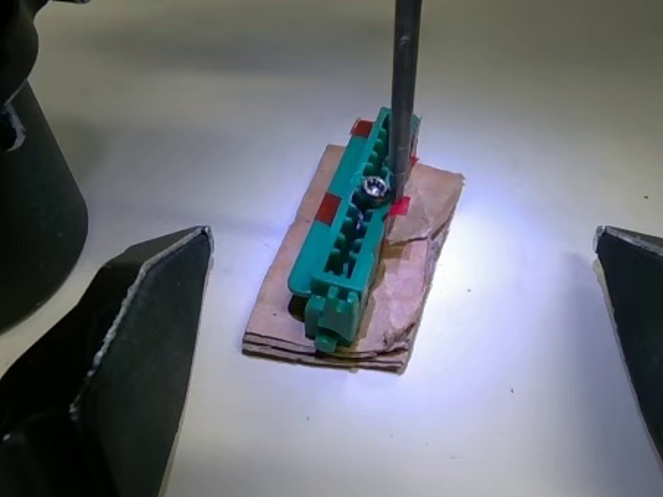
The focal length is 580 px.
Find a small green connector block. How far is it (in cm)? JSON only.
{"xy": [336, 263], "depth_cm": 9.2}
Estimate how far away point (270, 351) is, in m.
0.098
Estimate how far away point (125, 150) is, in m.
0.129
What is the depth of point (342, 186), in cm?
10.4
